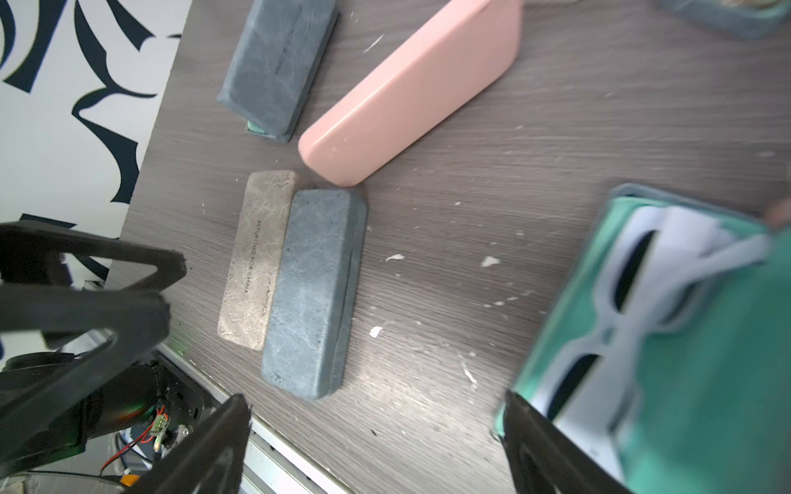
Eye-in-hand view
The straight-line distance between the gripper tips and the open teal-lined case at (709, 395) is 14.6 cm.
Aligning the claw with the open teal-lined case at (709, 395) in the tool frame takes 14.3 cm right and 2.1 cm down.
